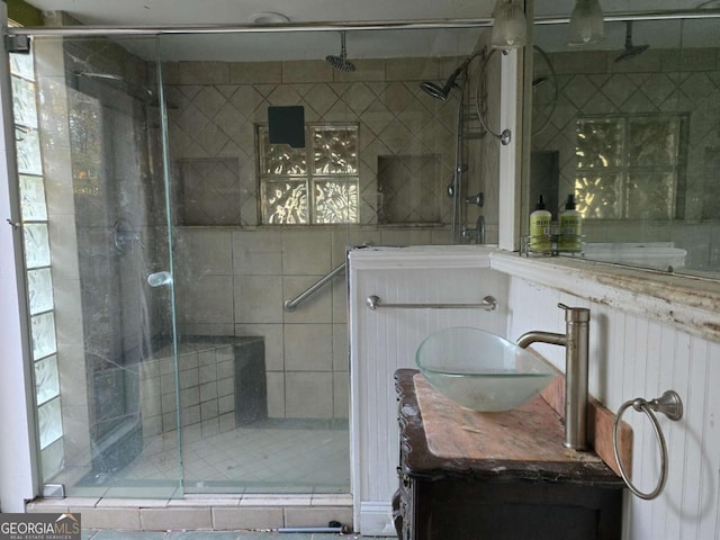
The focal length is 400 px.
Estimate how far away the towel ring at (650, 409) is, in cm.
58.7
